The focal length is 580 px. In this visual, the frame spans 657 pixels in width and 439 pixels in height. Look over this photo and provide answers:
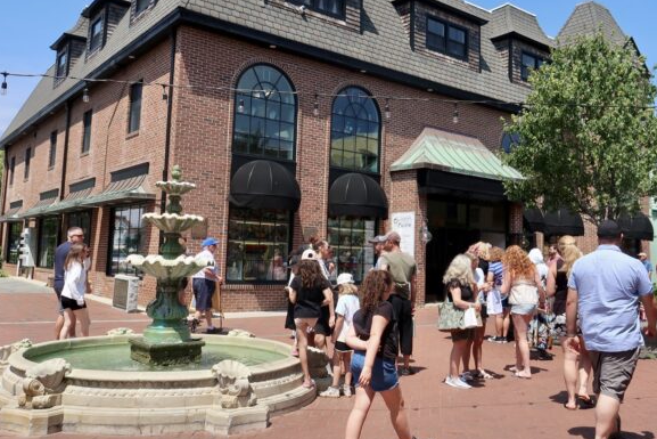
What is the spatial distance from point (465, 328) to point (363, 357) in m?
2.78

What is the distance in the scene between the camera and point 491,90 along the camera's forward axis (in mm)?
20175

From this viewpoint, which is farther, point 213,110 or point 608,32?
point 608,32

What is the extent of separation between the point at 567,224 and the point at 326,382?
16300mm

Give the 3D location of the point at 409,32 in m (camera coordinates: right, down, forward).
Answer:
(2.71, -6.25, 19.01)

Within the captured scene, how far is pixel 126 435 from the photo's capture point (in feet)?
16.8

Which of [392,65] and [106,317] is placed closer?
[106,317]

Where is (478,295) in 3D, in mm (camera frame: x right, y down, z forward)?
(1955, 989, 7442)

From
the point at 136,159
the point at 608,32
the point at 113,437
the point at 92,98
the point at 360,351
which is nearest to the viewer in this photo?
the point at 360,351

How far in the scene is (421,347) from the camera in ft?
32.9

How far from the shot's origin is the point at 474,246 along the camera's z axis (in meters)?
8.29

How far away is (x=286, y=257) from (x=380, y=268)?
11109 millimetres

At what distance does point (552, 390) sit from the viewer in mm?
6995

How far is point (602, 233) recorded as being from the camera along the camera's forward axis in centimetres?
487

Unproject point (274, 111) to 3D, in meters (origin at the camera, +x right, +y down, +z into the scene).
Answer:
(-1.43, -2.92, 15.56)

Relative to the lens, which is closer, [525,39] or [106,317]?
[106,317]

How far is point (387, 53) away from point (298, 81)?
3.54m

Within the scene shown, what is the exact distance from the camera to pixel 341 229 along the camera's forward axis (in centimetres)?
1681

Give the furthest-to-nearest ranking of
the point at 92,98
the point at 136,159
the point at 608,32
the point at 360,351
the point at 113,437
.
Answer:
the point at 608,32, the point at 92,98, the point at 136,159, the point at 113,437, the point at 360,351

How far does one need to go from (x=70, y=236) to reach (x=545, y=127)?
9539mm

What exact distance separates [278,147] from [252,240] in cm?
260

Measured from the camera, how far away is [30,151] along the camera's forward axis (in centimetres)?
2766

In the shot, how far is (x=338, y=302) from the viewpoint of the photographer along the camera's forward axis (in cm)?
678
